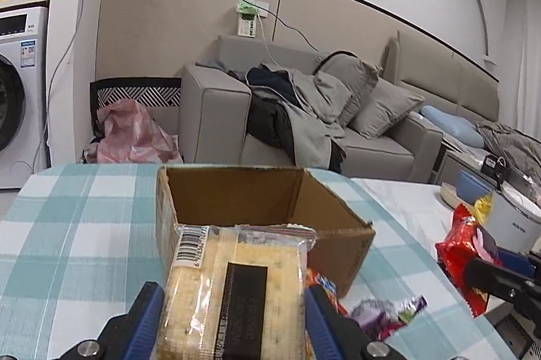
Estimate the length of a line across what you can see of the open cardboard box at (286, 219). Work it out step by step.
Real size ≈ 26.1 cm
Endpoints: (157, 175), (369, 248)
Apparent size = √((369 − 157)² + (248 − 175)²) = 224 px
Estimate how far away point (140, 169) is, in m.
0.600
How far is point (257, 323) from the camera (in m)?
0.121
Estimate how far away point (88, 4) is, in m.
1.114
